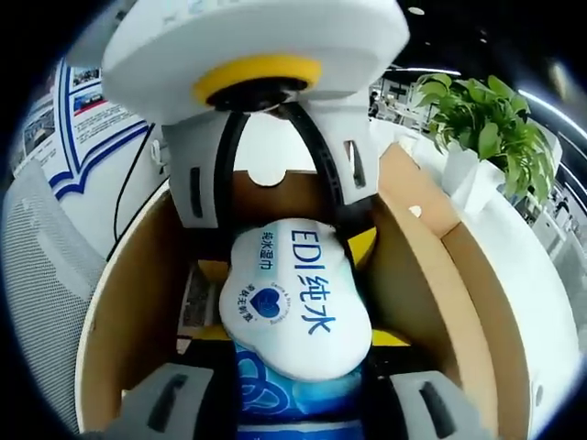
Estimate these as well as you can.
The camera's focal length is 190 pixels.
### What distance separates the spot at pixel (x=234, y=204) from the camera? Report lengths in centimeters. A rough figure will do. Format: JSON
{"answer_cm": 14}

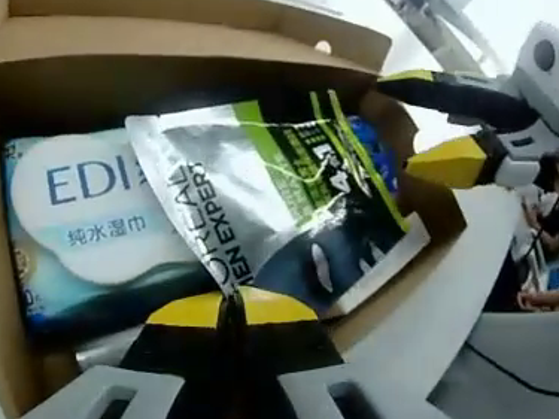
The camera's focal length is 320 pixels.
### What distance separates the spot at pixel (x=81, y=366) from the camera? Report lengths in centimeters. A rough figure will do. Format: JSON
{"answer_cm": 11}

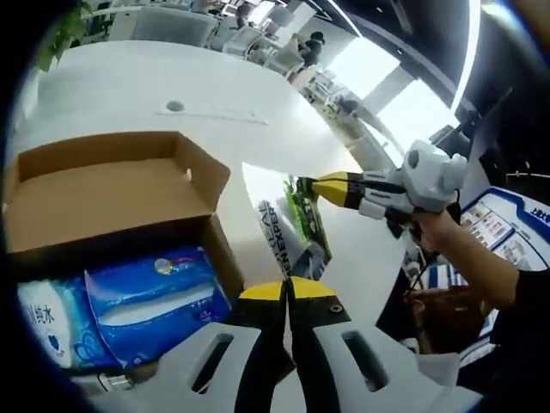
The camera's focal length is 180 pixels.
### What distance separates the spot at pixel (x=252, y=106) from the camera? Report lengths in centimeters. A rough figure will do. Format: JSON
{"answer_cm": 47}

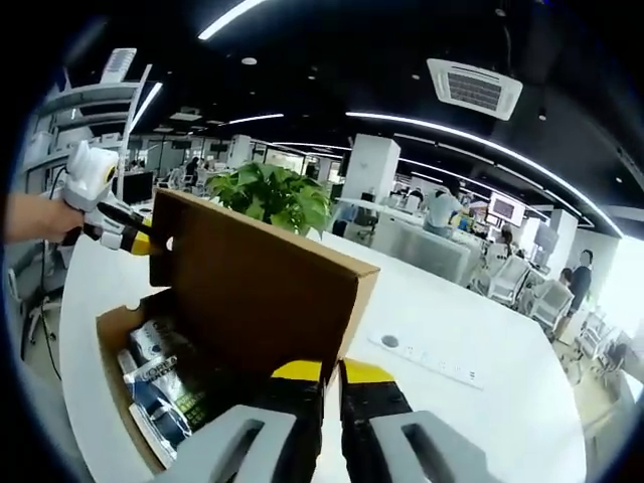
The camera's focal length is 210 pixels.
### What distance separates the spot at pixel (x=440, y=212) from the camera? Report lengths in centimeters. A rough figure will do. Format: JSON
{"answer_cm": 235}

